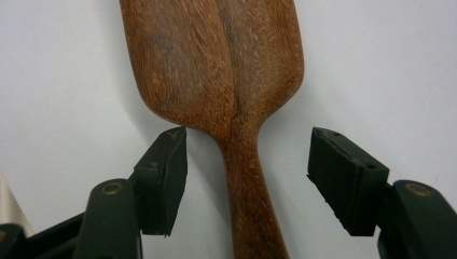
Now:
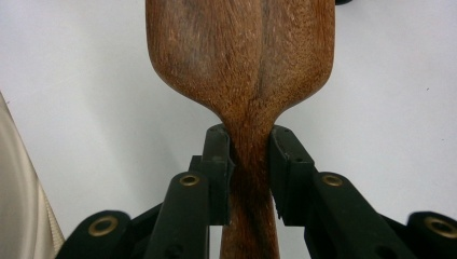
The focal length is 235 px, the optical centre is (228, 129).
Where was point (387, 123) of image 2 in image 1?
[427, 28]
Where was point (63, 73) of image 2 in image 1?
out of view
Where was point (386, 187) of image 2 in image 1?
[426, 108]
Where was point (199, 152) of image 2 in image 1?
hidden
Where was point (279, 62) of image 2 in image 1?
moved
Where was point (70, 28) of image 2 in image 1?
out of view
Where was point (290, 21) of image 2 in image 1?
moved
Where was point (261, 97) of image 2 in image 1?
moved
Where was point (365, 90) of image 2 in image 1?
out of view
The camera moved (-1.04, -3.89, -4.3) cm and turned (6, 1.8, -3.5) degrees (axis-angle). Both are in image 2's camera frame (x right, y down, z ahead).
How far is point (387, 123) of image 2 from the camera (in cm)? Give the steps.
Match in image 1: (427, 28)
Lens distortion: small
Corrected for the turn = (427, 28) rotated by (-6, -1.8, 3.5) degrees = (413, 69)
Parallax in y = 69 - 123 = -54 px
Pixels from centre = 69 - 129 = -60 px
Depth = (focal length · move down - pixels from centre · move ahead) / parallax = (235 · (-3.89) - (-60) · (-4.3)) / (-54) = (-914.15 - 258) / (-54) = -1172.15 / (-54) = 21.7 cm
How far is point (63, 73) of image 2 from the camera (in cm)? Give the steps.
Match in image 1: out of view, so can't triangulate
Depth ≈ 19.1 cm
